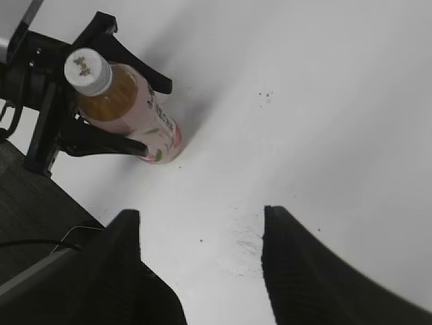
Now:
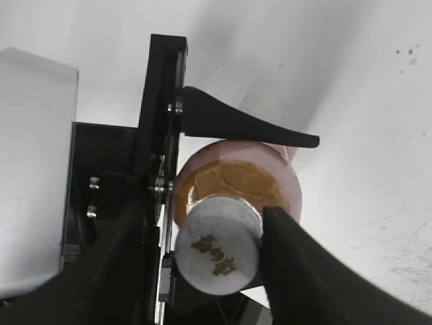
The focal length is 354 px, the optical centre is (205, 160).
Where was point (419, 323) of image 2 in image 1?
on the gripper
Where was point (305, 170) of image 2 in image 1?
[192, 159]
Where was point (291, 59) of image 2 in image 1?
[197, 86]
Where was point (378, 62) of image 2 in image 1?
[248, 98]
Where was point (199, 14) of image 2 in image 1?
[147, 48]
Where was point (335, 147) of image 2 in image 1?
[214, 147]
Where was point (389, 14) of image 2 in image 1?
[257, 71]
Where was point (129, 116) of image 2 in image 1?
hidden
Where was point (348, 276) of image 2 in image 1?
on the gripper
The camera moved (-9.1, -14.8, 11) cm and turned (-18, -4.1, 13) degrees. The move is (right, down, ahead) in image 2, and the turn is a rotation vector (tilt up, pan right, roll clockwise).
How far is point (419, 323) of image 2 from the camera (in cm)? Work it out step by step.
In image 1: it moves with the camera, so can't triangulate
Depth ≈ 6.1 cm
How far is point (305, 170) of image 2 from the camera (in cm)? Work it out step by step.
In image 1: (192, 159)
Lens distortion: small
Without the rotation = (192, 159) rotated by (18, 4.1, -13) degrees = (204, 45)
Parallax in y = 45 - 170 = -125 px
Pixels from centre = 45 - 160 = -115 px
Depth = (focal length × move down - pixels from centre × move ahead) / parallax = (354 × (-14.8) - (-115) × 11) / (-125) = (-5239.2 - (-1265)) / (-125) = -3974.2 / (-125) = 31.8 cm
